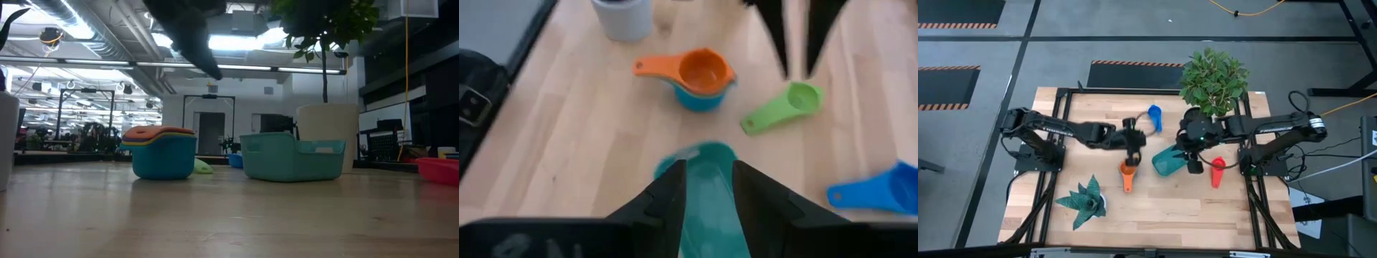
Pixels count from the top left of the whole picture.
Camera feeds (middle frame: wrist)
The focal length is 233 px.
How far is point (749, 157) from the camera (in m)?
0.334
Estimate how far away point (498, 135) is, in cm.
32.9
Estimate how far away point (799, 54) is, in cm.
40.8
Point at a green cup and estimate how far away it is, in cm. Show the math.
Location: (785, 107)
Edges: (743, 119), (821, 90)
Apparent span = sqrt((821 - 743)**2 + (119 - 90)**2) = 83 px
Physical span ~ 12.8 cm
Distance from the camera = focal length * physical span / apparent span = 233 * 12.8 / 83 = 35.9 cm
